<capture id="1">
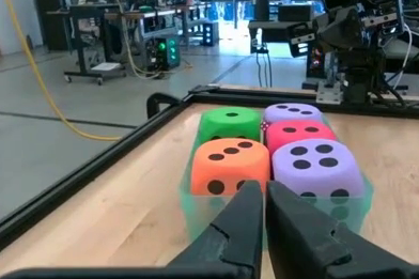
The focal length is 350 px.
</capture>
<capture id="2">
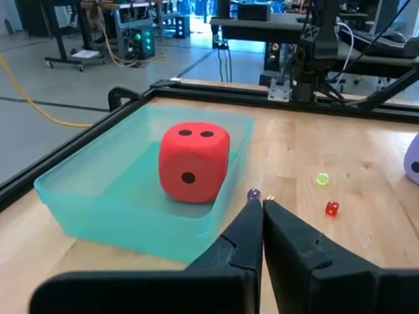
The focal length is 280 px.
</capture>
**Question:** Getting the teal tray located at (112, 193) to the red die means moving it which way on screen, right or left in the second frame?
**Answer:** right

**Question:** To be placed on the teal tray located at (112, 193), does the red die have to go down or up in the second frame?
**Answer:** down

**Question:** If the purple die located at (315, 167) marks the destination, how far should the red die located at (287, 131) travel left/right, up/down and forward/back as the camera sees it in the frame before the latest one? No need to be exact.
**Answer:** 1 cm right / 3 cm down / 10 cm back

